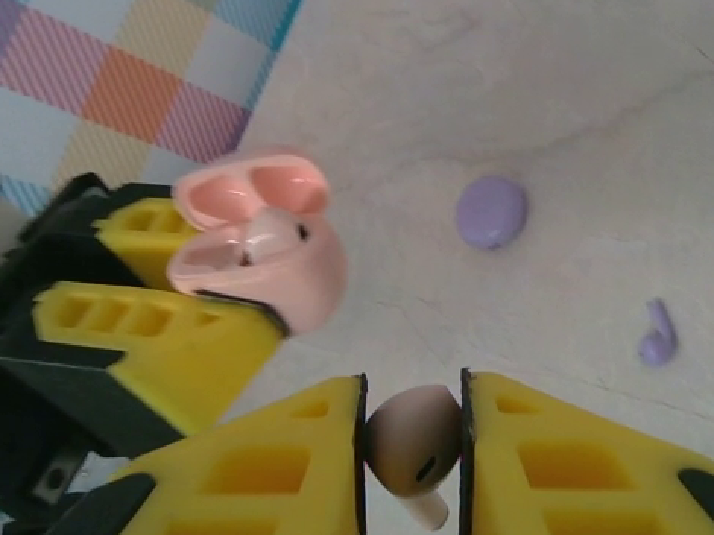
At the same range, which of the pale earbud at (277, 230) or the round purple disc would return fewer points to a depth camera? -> The pale earbud
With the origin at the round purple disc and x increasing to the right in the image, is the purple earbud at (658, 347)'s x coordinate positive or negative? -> Positive
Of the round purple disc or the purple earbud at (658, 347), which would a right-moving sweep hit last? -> The purple earbud
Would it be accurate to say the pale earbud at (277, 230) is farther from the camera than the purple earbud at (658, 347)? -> No
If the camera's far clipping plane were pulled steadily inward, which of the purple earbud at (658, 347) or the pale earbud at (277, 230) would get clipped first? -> The purple earbud
